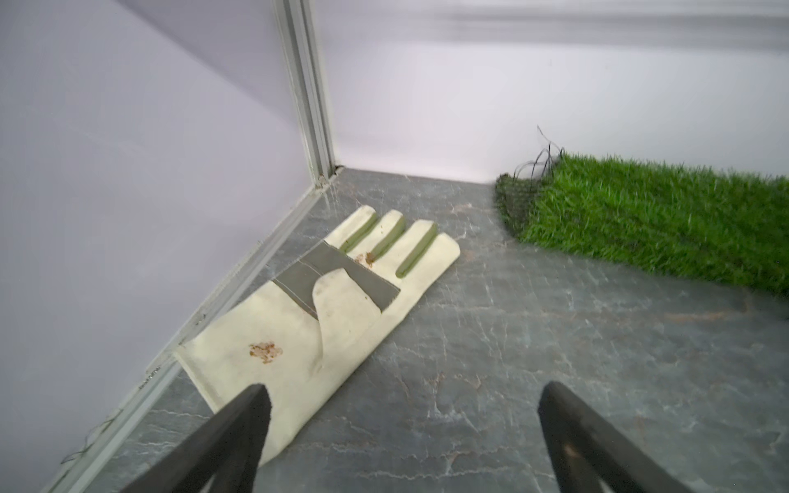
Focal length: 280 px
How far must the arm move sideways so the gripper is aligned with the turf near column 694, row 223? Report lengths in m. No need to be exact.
Roughly 0.29 meters right.
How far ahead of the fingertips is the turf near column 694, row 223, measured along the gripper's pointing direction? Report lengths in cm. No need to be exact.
19 centimeters more.
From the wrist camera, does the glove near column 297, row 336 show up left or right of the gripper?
My answer: left.
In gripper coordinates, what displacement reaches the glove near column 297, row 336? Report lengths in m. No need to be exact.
Move 0.09 meters left, 0.09 meters down and 0.12 meters forward.
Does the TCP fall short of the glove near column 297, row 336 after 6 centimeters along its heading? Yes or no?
Yes
